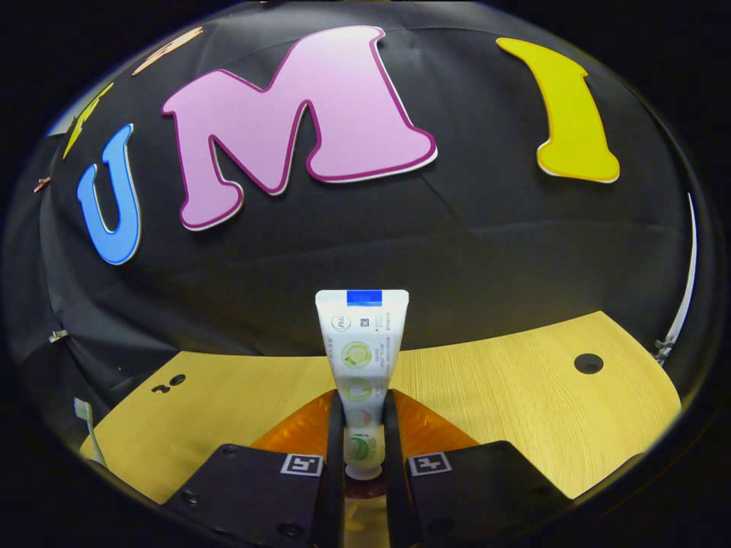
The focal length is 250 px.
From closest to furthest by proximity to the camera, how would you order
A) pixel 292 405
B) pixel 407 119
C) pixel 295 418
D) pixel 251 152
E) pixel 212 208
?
pixel 295 418 → pixel 407 119 → pixel 251 152 → pixel 212 208 → pixel 292 405

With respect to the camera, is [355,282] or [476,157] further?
[355,282]

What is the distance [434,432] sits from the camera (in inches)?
3.30

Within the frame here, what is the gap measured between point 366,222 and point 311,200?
0.254 feet

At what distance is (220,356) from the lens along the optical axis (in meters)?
0.536

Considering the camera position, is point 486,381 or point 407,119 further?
point 486,381

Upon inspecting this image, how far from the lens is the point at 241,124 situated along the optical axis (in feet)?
0.758

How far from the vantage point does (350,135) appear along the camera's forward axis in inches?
9.63

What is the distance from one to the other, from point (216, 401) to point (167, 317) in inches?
10.84

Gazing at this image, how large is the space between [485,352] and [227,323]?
507 millimetres

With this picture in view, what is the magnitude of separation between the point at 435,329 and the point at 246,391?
0.390 m

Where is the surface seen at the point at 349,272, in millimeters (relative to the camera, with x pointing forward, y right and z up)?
(344, -22, 3)

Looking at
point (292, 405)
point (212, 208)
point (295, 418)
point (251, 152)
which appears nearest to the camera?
point (295, 418)

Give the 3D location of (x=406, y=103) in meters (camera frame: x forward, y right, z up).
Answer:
(0.218, 0.049, 0.229)

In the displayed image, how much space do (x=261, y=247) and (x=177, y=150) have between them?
23.5 cm

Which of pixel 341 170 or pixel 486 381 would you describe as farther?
pixel 486 381

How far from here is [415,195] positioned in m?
0.279

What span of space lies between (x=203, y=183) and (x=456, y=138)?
0.342 metres

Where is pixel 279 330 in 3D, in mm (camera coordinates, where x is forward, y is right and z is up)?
(436, -166, -123)

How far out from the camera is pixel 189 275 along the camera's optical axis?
36.6cm

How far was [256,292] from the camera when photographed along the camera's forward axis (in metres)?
0.378

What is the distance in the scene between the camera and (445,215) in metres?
0.288

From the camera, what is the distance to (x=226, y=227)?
0.313 meters
